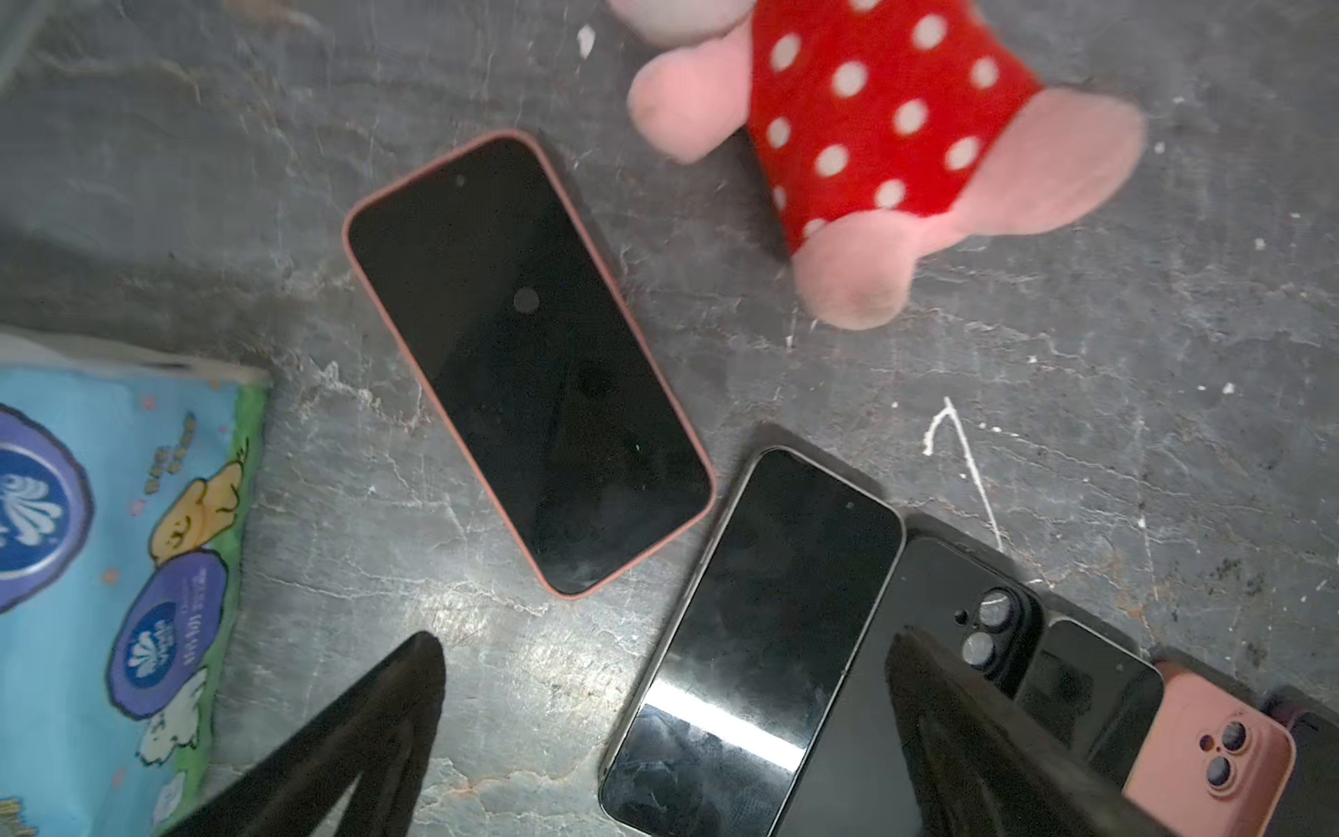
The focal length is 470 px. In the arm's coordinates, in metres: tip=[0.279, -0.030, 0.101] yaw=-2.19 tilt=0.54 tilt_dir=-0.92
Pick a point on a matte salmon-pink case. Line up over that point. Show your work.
Matte salmon-pink case: pixel (648, 543)
Where the gripper would land: (631, 555)
Error right in the picture ≈ 0.007 m
Error up in the picture ≈ 0.004 m
Picture right, in the arm's axes = (cos(yaw), sin(yaw)) = (cos(-2.19), sin(-2.19)) = (-0.580, -0.814)
Picture up, in the arm's axes = (-sin(yaw), cos(yaw)) = (0.814, -0.580)
Move = error right · picture right + error up · picture up = 0.007 · (-0.580, -0.814) + 0.004 · (0.814, -0.580) = (-0.001, -0.008) m
Goal = tip + move = (0.279, -0.030) + (-0.001, -0.008) = (0.278, -0.038) m
Distance to move = √((-0.001)² + (-0.008)²) = 0.008 m
Already lined up (within 0.02 m)? 0.008 < 0.02, so yes
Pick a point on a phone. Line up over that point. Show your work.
Phone: pixel (529, 363)
Where the gripper would land: (631, 555)
Error right in the picture ≈ -0.037 m
Error up in the picture ≈ 0.067 m
Picture right, in the arm's axes = (cos(yaw), sin(yaw)) = (cos(-2.19), sin(-2.19)) = (-0.580, -0.814)
Picture up, in the arm's axes = (-sin(yaw), cos(yaw)) = (0.814, -0.580)
Move = error right · picture right + error up · picture up = -0.037 · (-0.580, -0.814) + 0.067 · (0.814, -0.580) = (0.076, -0.009) m
Goal = tip + move = (0.279, -0.030) + (0.076, -0.009) = (0.355, -0.039) m
Distance to move = √(0.076² + (-0.009)²) = 0.077 m
Already lined up (within 0.02 m)? 0.077 ≥ 0.02, so no
